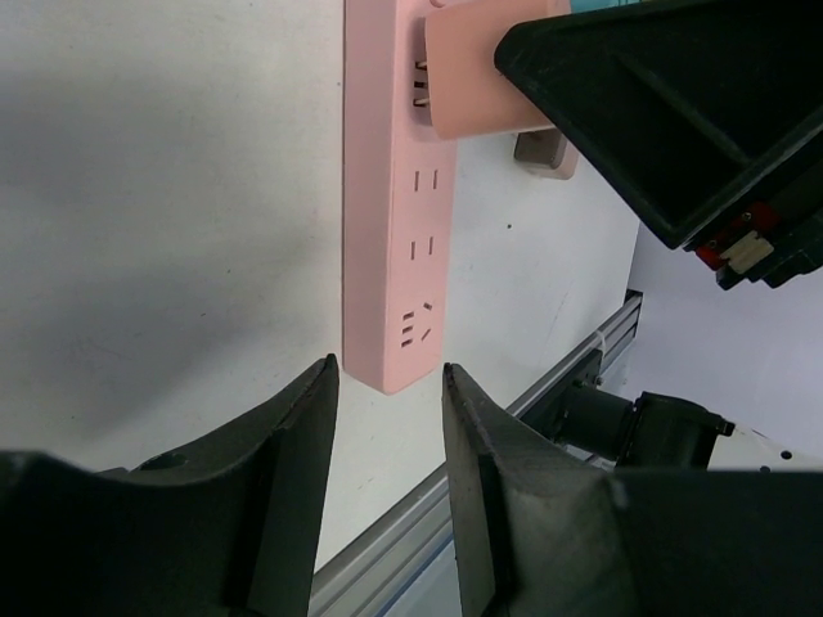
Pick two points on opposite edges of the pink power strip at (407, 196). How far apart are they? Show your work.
Real size ≈ 4.8 cm
Edges: (343, 196), (453, 196)
Apparent size = 453 - 343 = 110 px
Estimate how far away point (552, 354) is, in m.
0.472
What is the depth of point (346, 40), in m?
0.184
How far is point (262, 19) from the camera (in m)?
0.158
